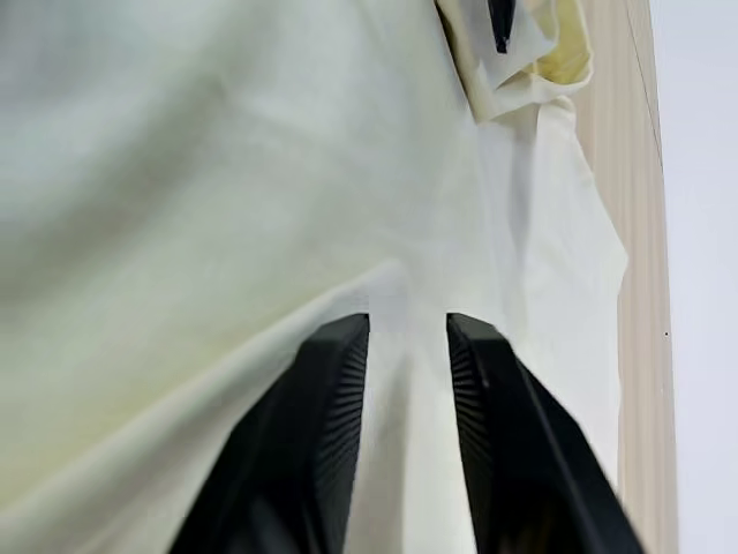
Prompt: Camera distance of the spot at (367, 307) in millimetres? Return JSON.
Response: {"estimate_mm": 118}

Prompt: Compute the depth of the spot at (566, 143) in camera coordinates. Give it in millimetres. Return JSON.
Response: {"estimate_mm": 261}

Prompt: Which one is closer to the lens, the spot at (469, 257) or the spot at (547, 127), in this image? Return JSON.
Response: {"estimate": "spot at (469, 257)"}

Prompt: Which of the two, the spot at (17, 384) or the spot at (510, 110), is further from the camera? Return JSON.
Response: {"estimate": "spot at (510, 110)"}

Prompt: Estimate how far from the lens the spot at (363, 286) is. Give it in millimetres. Return JSON.
Response: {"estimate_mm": 119}

Prompt: Give me the direct distance from the spot at (367, 307) to the spot at (17, 384). Give it in millimetres. Return JSON.
Response: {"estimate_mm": 86}

Prompt: Estimate the true distance between the spot at (469, 257) and the spot at (547, 127). Give it in millimetres. Return JSON.
Response: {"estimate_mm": 145}

Prompt: Distance, the spot at (566, 143) to the spot at (363, 286) in millimetres? Return JSON.
Response: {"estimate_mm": 232}

